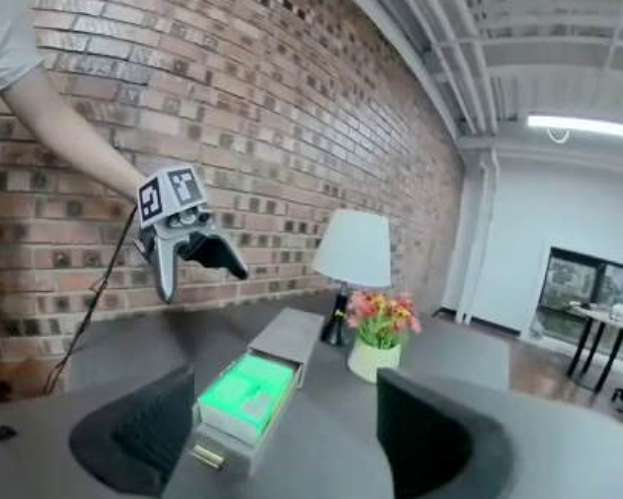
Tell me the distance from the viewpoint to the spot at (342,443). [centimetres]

30

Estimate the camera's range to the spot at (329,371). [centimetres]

49

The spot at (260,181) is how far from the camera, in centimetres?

76

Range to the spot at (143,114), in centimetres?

45

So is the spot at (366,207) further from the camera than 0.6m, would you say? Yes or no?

yes

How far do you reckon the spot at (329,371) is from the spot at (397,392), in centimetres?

47

